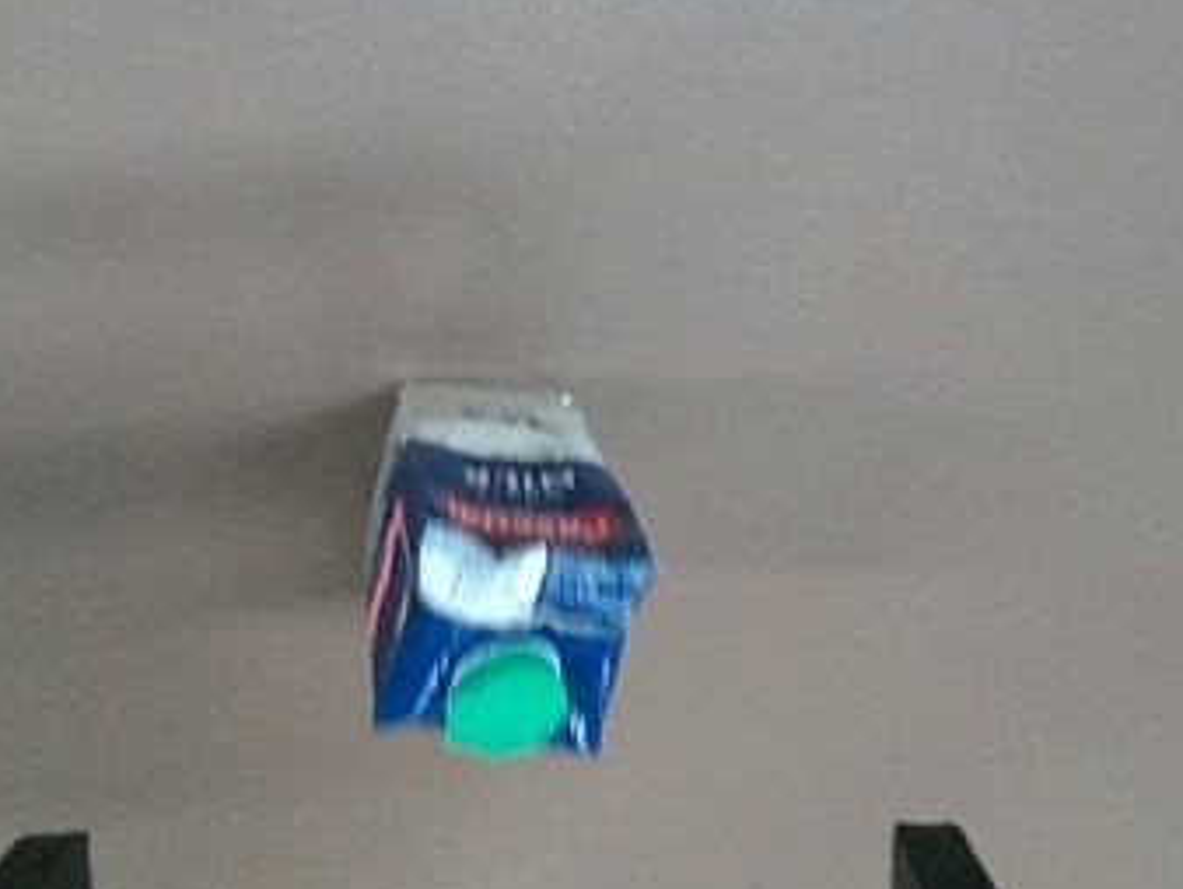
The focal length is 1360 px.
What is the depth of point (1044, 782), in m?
0.628
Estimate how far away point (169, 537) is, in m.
0.559
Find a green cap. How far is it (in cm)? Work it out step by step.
Position in the image: (509, 691)
Opposite edges: (449, 696), (565, 696)
Span in the image = 565 − 449 = 116 px
Physical span ≈ 3.2 cm
Depth = focal length × physical span ÷ span in the image = 1360 × 3.2 ÷ 116 = 37.5 cm
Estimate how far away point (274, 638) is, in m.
0.575
